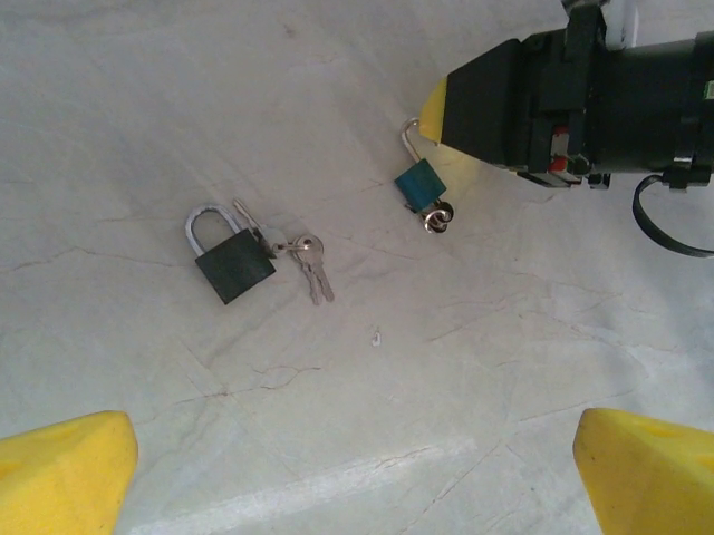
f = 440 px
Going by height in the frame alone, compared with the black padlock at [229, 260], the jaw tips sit lower.
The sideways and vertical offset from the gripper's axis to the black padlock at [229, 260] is 6.2 centimeters to the left and 2.2 centimeters down.
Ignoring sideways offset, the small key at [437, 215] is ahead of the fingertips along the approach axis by 19.2 centimeters.
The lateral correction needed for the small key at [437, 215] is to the right.
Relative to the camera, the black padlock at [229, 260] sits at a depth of 22.3 centimeters.
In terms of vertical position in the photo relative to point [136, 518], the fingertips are further up.
